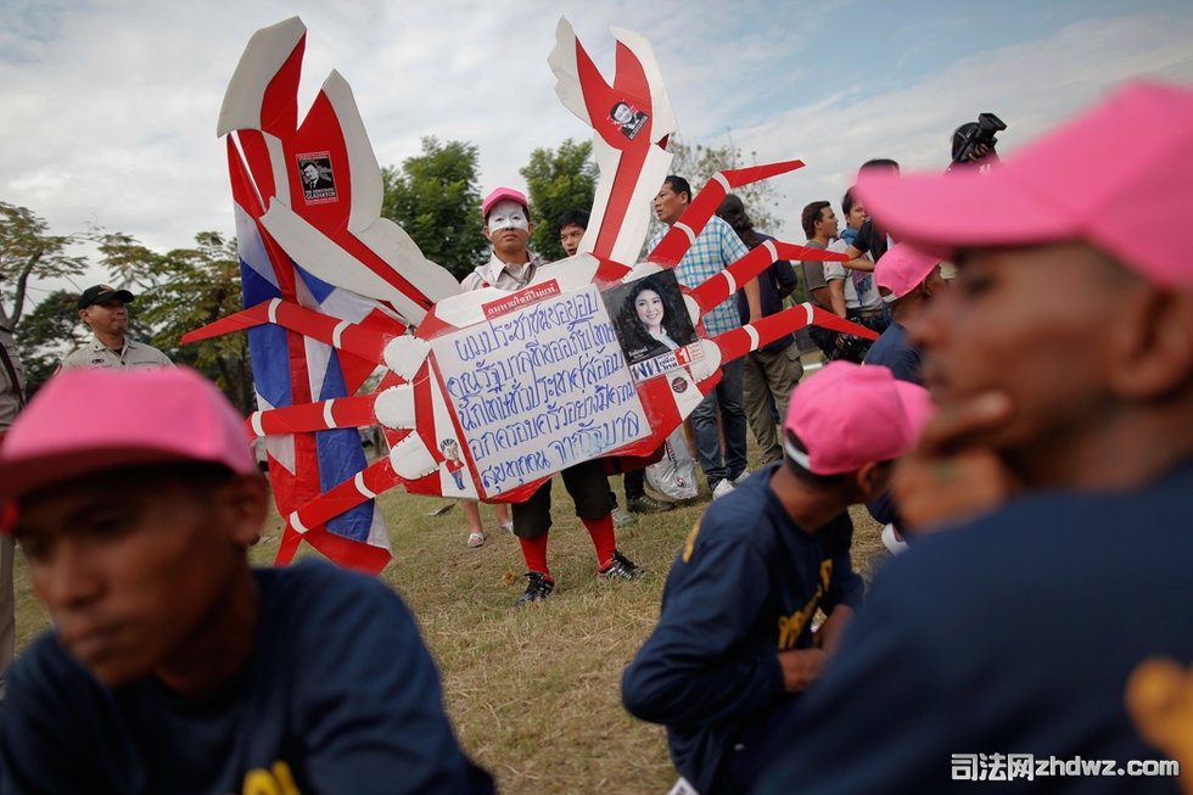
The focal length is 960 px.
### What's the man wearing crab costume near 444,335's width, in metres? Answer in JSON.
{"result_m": 2.41}

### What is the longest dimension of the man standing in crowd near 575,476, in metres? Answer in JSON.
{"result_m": 1.48}

